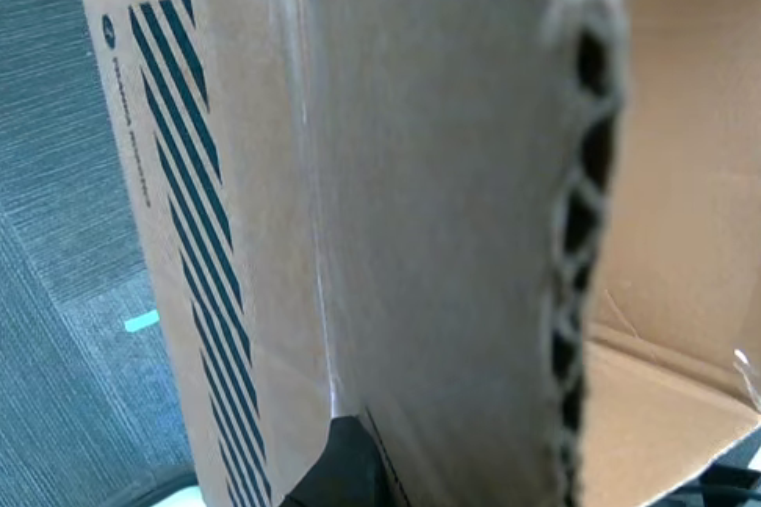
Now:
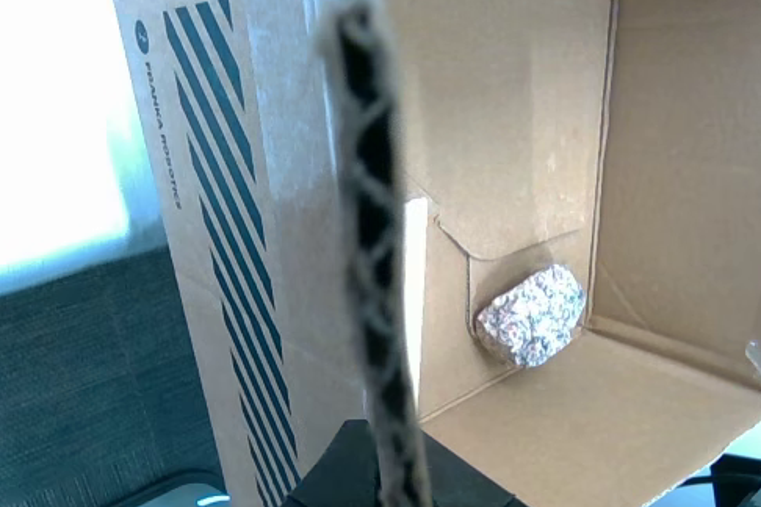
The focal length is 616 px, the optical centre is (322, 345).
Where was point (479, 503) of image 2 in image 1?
on the gripper
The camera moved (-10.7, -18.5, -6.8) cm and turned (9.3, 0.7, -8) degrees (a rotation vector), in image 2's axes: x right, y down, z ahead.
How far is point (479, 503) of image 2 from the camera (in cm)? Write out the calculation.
In image 1: it moves with the camera, so can't triangulate
Depth ≈ 7.2 cm
